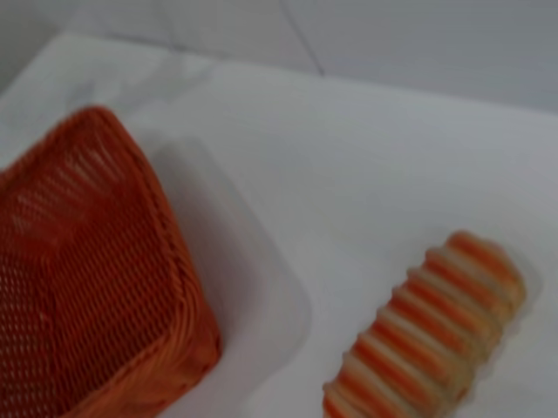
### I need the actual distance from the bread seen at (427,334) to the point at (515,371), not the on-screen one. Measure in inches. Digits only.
2.1

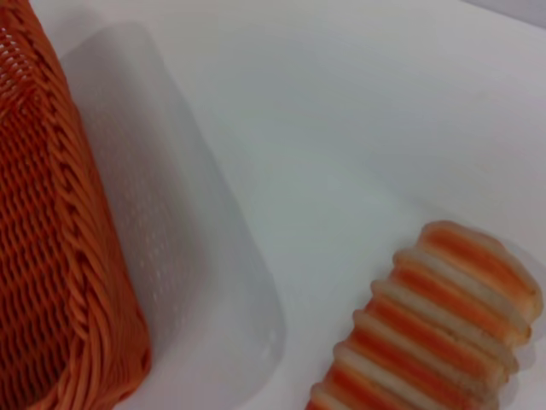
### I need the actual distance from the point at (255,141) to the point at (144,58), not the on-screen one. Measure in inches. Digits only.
4.8

